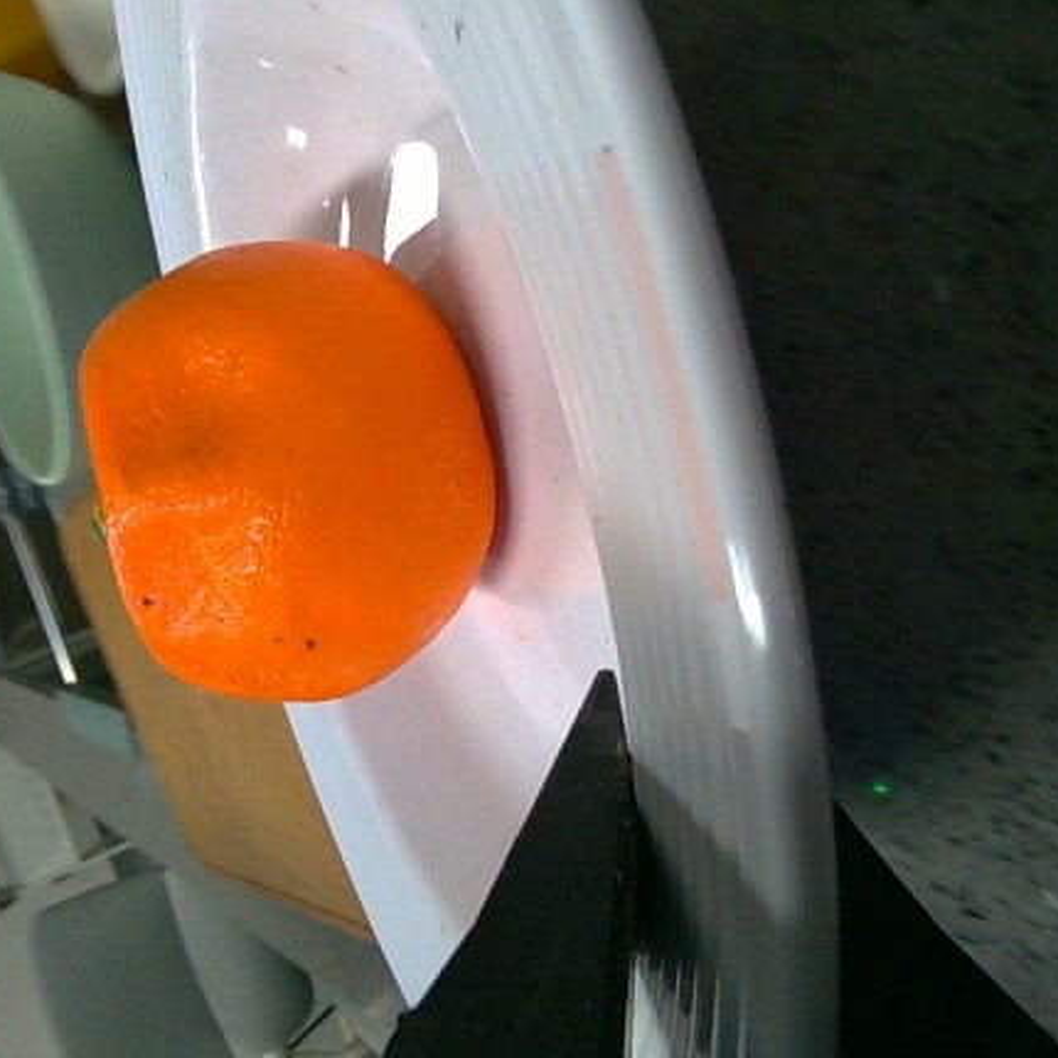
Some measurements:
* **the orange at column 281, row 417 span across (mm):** 54
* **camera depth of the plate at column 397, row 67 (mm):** 144
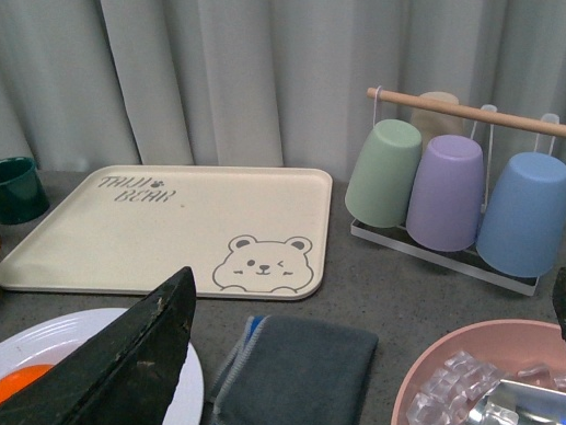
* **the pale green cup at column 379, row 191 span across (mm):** 69
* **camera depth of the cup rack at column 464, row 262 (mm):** 499
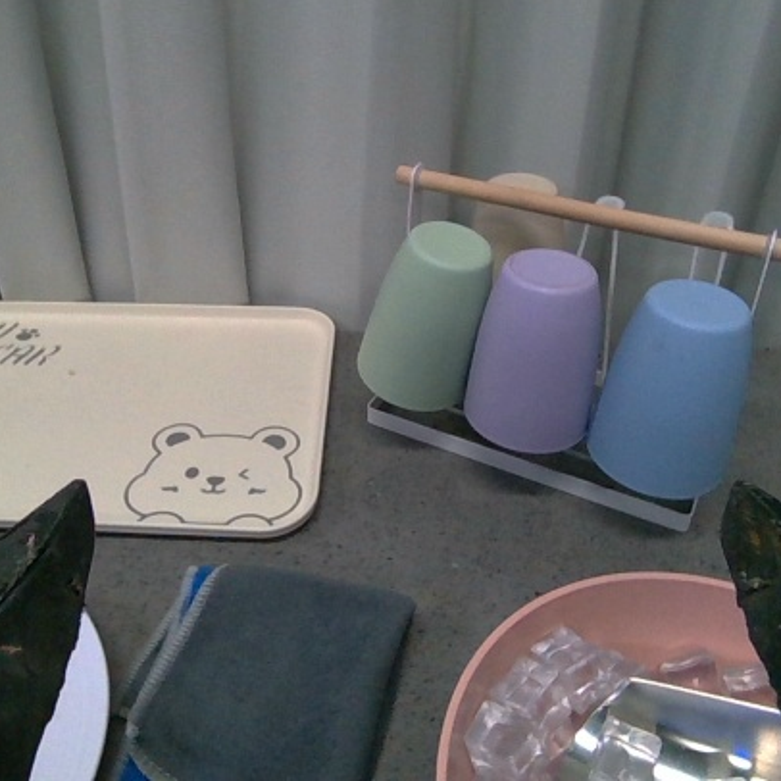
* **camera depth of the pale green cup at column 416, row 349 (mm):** 482
